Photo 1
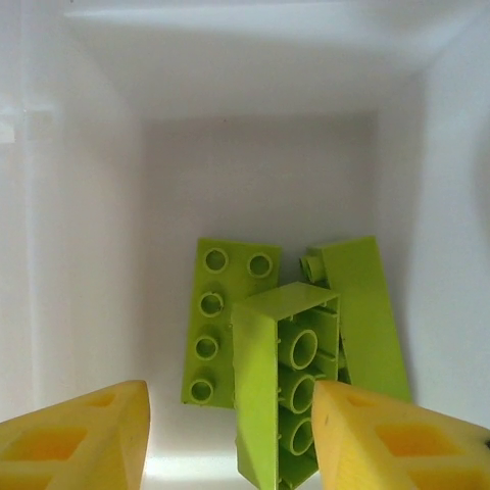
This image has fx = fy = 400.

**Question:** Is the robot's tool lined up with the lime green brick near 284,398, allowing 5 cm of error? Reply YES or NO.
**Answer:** YES

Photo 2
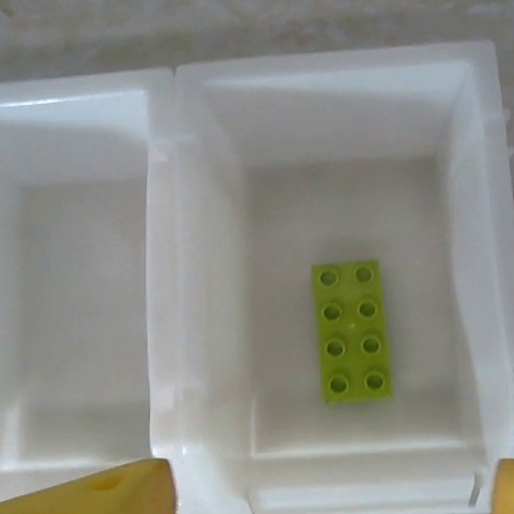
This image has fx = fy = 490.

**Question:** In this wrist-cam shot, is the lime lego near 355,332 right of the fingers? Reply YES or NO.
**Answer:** YES

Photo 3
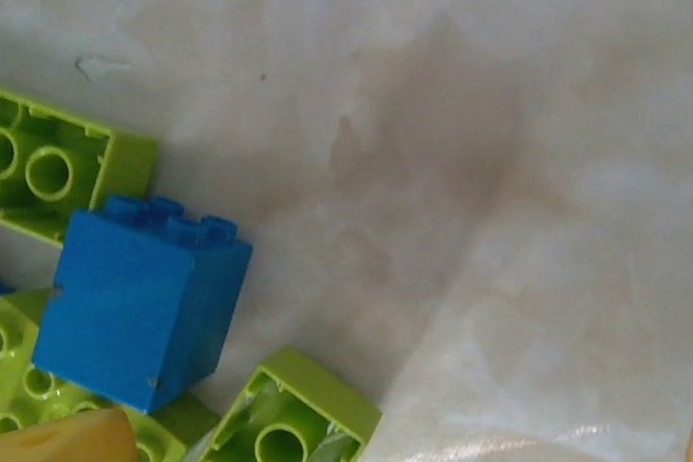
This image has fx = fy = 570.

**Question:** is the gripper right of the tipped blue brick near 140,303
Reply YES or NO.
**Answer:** YES

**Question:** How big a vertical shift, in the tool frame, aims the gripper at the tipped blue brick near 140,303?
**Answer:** 0.2 cm up

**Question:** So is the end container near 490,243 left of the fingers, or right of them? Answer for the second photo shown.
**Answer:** Right

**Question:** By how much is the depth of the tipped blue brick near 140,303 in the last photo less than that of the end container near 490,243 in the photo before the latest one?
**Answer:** 4.6 cm

